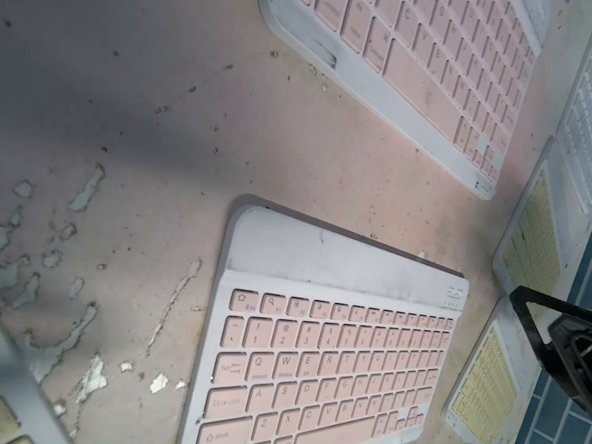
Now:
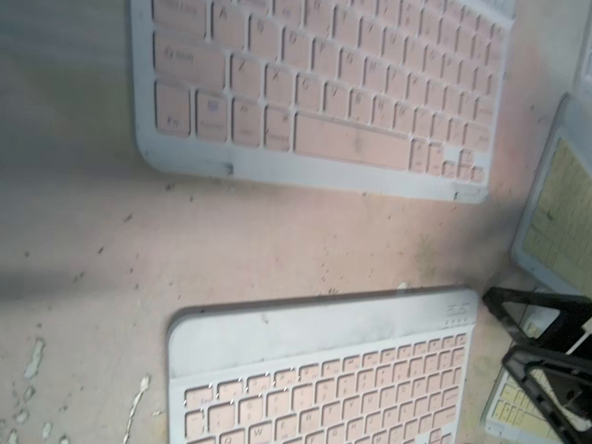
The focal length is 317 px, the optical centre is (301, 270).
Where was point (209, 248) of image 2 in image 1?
[291, 141]
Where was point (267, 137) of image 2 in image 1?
[368, 48]
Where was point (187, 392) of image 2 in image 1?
[235, 292]
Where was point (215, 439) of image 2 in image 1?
[246, 356]
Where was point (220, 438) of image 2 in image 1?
[252, 356]
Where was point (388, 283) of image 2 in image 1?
[413, 247]
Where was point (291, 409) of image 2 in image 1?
[317, 346]
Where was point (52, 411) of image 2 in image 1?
[88, 265]
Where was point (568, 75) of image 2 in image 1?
[556, 119]
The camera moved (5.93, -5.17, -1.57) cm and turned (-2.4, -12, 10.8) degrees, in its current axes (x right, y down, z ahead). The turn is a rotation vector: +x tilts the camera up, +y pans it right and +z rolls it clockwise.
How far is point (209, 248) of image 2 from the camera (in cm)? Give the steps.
Same point in image 1: (291, 141)
Lens distortion: small, but non-square pixels can throw off triangulation
Depth: about 15.6 cm
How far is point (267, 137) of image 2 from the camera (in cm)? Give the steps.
Same point in image 1: (368, 48)
Lens distortion: small, but non-square pixels can throw off triangulation
Depth: about 15.6 cm
